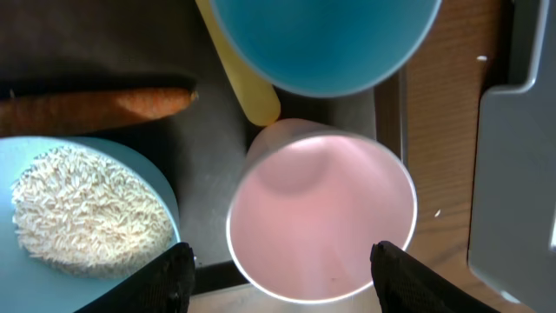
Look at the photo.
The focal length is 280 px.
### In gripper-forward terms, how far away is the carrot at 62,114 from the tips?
Close to 6.8 centimetres.

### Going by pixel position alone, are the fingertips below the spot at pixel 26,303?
No.

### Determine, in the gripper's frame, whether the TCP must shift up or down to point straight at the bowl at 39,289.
It's down.

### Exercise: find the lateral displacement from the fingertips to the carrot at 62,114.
11.1 centimetres left, approximately.

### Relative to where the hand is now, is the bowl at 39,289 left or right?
Looks like left.

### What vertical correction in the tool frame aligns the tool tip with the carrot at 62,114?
The gripper should go 2.9 centimetres up.

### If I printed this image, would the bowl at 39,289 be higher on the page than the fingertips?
No.

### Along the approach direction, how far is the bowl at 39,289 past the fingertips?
4.3 centimetres or so.

